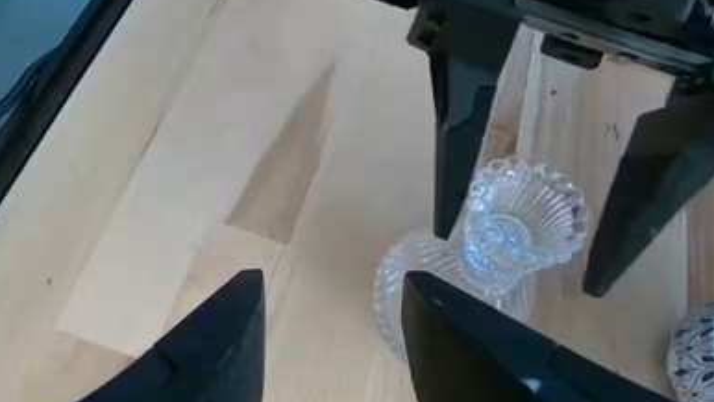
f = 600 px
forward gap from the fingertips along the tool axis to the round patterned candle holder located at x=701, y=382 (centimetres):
9.6
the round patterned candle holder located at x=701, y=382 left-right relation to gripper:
right
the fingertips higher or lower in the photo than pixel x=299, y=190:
lower
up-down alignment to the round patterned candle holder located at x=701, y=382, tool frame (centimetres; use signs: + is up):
-9.7
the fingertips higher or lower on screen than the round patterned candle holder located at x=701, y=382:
higher
